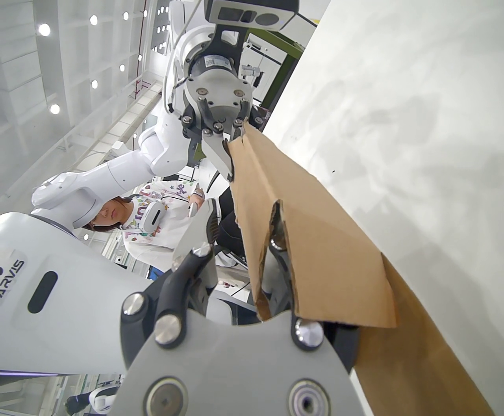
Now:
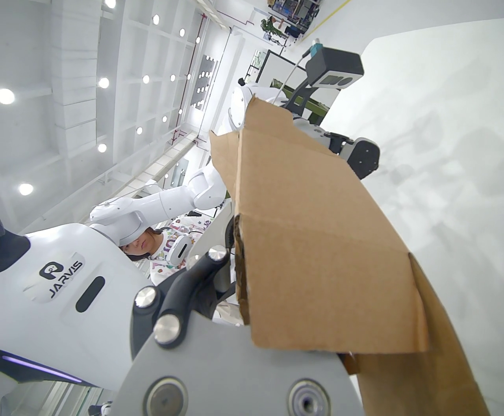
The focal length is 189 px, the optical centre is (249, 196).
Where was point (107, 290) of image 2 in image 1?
[62, 285]
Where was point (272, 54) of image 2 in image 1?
out of view
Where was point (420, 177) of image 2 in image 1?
[411, 142]
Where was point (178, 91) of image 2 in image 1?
[134, 33]
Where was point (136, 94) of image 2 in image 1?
[83, 39]
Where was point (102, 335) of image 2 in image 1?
[66, 331]
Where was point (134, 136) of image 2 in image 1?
[89, 91]
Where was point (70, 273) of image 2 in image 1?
[11, 275]
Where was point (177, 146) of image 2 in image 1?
[142, 100]
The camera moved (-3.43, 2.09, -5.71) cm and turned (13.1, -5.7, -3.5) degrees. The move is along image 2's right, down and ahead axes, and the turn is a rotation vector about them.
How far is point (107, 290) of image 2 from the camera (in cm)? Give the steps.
Same point in image 1: (62, 285)
Lens distortion: too large to triangulate
Depth by eye ≈ 35.3 cm
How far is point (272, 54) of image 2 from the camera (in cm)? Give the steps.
Same point in image 1: out of view, so can't triangulate
Depth by eye ≈ 131.5 cm
